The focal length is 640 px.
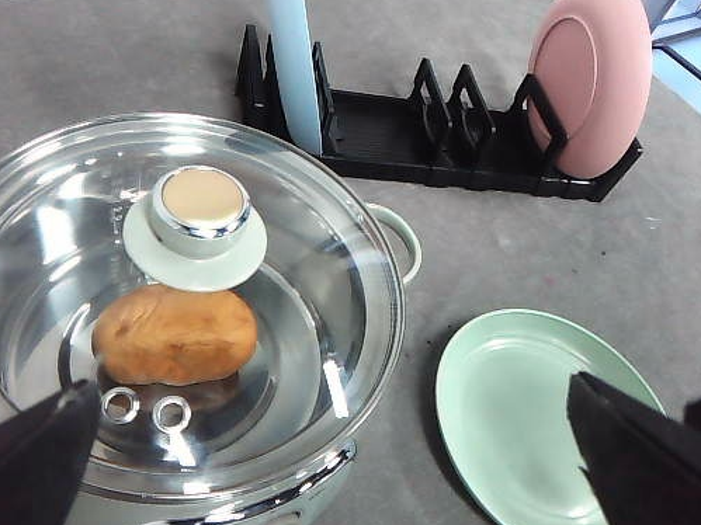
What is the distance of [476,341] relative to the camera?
0.535 metres

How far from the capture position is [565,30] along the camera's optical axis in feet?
2.086

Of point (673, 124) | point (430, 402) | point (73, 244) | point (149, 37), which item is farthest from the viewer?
point (673, 124)

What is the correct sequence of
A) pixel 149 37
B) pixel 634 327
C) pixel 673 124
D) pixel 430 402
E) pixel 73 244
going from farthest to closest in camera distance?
pixel 673 124 → pixel 149 37 → pixel 634 327 → pixel 430 402 → pixel 73 244

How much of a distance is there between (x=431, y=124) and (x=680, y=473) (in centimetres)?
60.4

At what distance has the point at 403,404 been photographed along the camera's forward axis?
1.621 feet

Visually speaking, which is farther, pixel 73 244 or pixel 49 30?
pixel 49 30

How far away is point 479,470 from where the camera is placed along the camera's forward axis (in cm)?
47.3

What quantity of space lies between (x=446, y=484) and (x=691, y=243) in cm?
44.3

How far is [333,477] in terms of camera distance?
0.326 meters

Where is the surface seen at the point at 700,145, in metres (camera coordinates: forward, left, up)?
(0.863, -0.470, 0.158)

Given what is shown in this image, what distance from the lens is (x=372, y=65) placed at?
2.514 ft

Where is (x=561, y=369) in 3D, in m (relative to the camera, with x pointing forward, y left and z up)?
(0.551, -0.179, -0.091)

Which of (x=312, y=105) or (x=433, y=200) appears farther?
(x=433, y=200)

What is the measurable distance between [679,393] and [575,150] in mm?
247

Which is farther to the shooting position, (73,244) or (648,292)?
(648,292)

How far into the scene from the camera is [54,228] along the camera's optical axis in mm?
380

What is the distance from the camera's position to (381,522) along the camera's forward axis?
434mm

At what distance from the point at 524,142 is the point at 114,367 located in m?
0.522

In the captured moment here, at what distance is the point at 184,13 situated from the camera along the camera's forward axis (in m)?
0.728

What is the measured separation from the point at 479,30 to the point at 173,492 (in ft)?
2.603

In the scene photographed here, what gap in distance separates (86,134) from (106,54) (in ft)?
1.017

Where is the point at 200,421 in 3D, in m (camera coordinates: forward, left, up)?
(0.405, 0.095, -0.100)
